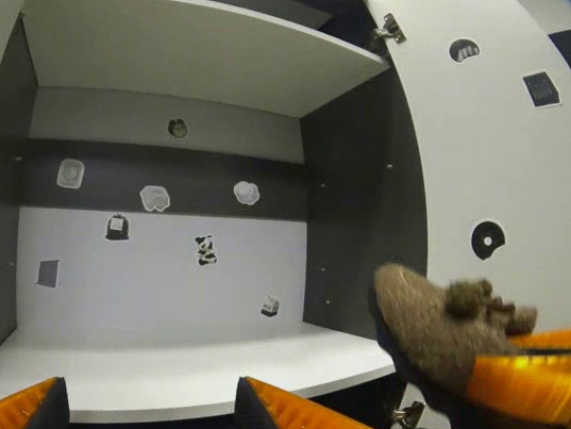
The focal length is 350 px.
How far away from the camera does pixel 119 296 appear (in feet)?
1.421

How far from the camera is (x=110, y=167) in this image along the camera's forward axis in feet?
1.441

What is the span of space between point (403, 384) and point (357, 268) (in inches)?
8.01

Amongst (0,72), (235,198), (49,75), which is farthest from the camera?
(235,198)

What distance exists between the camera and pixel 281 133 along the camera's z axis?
2.010 feet

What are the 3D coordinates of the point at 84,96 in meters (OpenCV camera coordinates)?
(-0.290, -0.218, 0.429)

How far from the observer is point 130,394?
0.225m

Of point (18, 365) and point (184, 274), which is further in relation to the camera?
point (184, 274)

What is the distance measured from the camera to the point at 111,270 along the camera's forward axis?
0.430m

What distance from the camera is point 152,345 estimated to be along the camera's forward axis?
390 millimetres

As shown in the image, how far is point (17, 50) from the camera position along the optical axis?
248 millimetres

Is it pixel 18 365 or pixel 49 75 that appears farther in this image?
pixel 49 75

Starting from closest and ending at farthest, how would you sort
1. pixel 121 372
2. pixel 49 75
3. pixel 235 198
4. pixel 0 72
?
1. pixel 0 72
2. pixel 121 372
3. pixel 49 75
4. pixel 235 198

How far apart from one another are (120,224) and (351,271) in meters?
0.354

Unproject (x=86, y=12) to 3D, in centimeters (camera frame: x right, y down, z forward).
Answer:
(-18.9, -26.8, 27.2)

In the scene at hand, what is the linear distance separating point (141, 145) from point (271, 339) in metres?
0.381

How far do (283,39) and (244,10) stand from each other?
0.229 feet

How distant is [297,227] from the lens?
60.6 centimetres

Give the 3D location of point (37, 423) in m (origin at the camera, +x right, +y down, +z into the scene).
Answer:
(-0.080, 0.088, 0.076)

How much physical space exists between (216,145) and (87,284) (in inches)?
12.62

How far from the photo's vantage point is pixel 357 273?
0.502 meters

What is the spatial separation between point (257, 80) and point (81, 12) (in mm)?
281

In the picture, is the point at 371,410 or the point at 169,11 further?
the point at 371,410
